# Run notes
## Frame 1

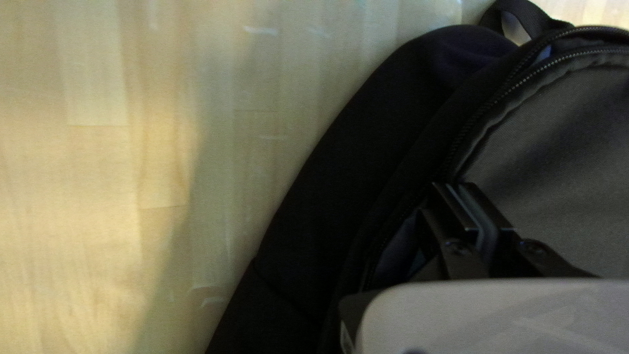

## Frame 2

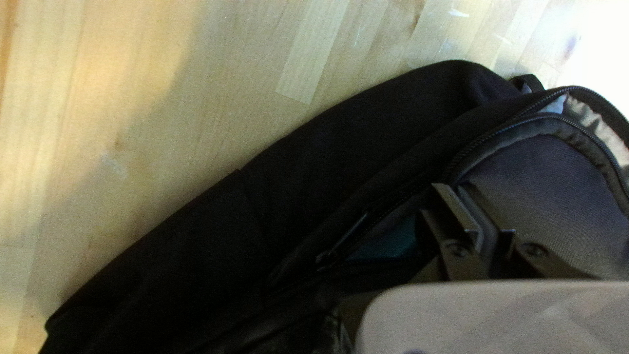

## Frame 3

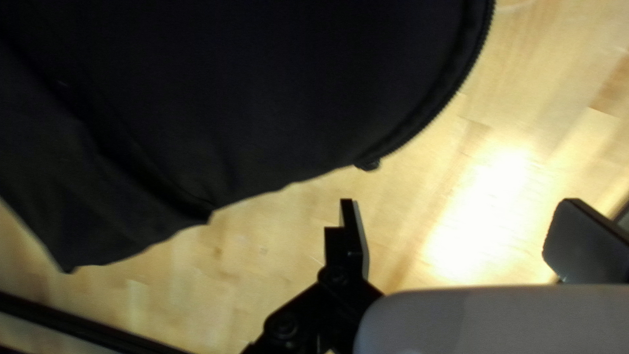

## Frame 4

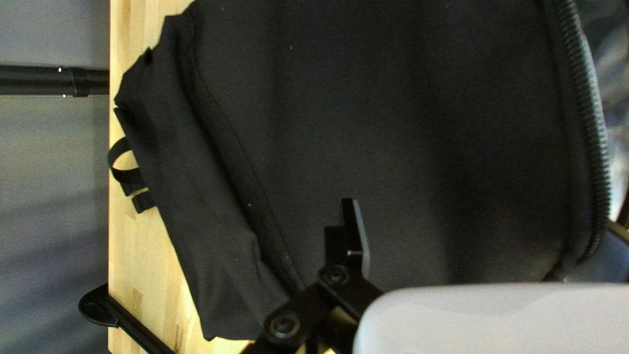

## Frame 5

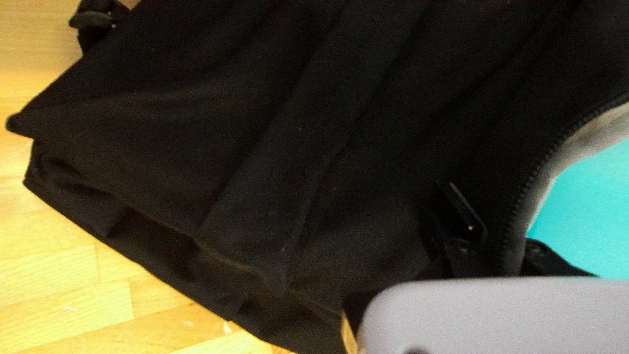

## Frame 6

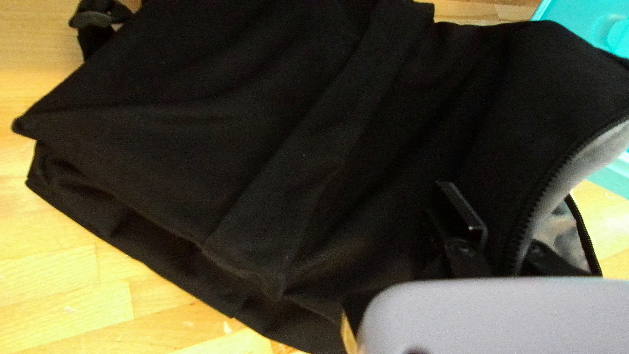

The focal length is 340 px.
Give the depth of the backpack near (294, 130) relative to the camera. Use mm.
198

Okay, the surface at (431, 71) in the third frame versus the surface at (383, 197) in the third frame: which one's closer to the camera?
surface at (431, 71) in the third frame

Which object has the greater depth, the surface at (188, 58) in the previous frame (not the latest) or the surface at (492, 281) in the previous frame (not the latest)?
surface at (188, 58) in the previous frame (not the latest)

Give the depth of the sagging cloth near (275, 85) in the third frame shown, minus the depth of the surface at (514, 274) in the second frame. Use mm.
52

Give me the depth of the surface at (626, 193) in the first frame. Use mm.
197

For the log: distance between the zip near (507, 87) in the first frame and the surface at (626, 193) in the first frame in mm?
109

